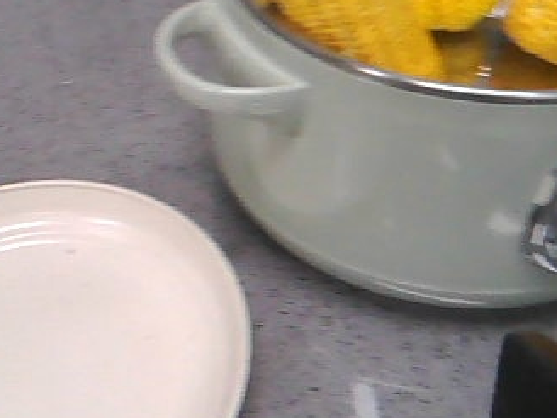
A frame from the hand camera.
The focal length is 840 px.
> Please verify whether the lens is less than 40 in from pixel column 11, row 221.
Yes
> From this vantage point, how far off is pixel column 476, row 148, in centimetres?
Roughly 29.9 cm.
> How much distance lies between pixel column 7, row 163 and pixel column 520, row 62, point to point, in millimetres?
Approximately 277 mm.
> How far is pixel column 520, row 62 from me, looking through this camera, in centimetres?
It's roughly 43.2 cm from the lens.
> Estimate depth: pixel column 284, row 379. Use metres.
Around 0.366 m.
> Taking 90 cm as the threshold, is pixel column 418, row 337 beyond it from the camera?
No
